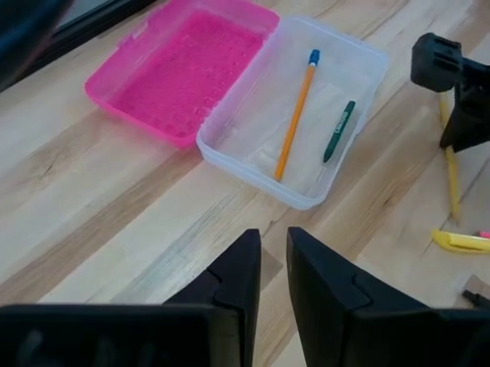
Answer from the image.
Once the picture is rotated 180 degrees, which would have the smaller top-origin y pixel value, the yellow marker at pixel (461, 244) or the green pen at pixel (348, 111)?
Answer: the yellow marker
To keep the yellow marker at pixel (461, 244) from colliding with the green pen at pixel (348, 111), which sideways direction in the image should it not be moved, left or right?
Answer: left
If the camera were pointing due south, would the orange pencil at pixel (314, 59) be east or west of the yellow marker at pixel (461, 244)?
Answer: east
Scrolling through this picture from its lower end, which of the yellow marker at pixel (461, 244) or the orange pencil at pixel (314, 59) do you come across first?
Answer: the yellow marker
